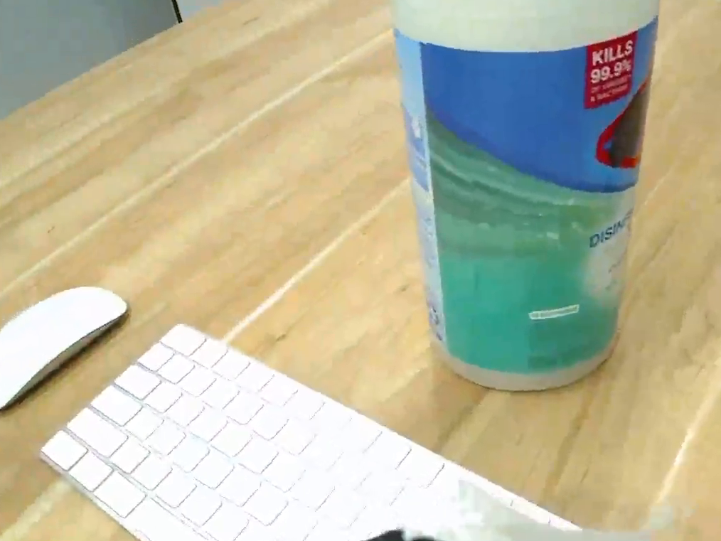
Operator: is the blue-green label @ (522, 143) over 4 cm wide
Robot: yes
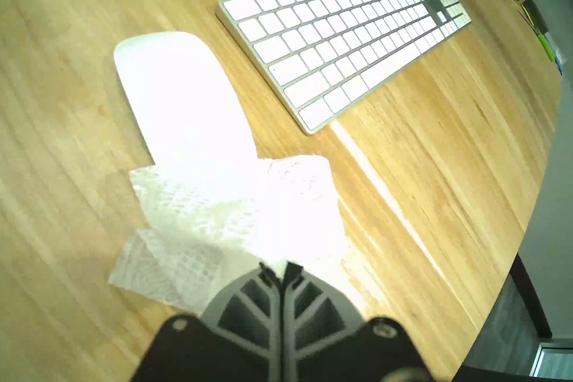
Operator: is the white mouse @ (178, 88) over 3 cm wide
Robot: yes
